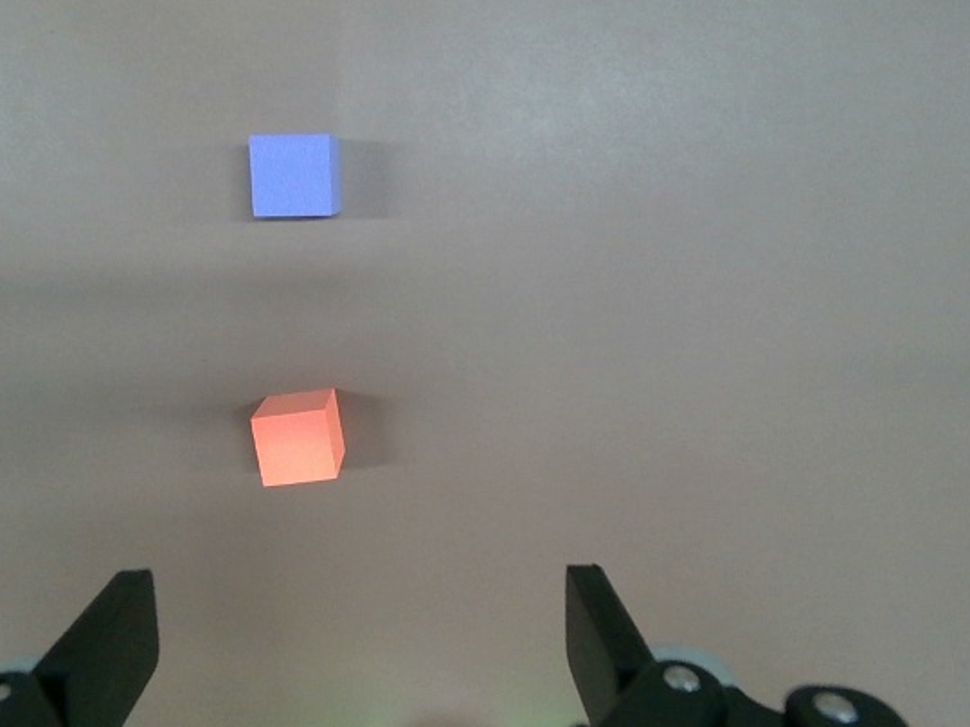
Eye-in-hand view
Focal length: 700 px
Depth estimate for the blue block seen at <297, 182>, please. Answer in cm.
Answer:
52.0 centimetres.
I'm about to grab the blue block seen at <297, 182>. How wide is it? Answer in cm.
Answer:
6.4 centimetres.
